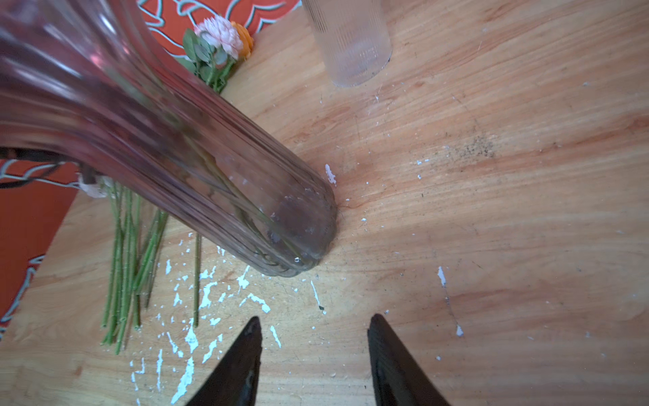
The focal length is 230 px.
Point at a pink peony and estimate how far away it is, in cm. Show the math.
Location: (219, 32)
Edge pixels: (214, 46), (229, 21)
Span in pixels = √((229 − 214)² + (46 − 21)²) = 29 px
Real span ≈ 5.5 cm
Depth = focal length × real span ÷ span in pixels = 230 × 5.5 ÷ 29 = 43.6 cm
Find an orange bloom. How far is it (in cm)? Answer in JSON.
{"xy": [248, 43], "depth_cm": 47.0}
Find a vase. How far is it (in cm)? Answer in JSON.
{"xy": [102, 102], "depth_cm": 8.1}
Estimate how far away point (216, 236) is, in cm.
15.1
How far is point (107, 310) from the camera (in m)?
0.33
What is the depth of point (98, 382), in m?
0.28
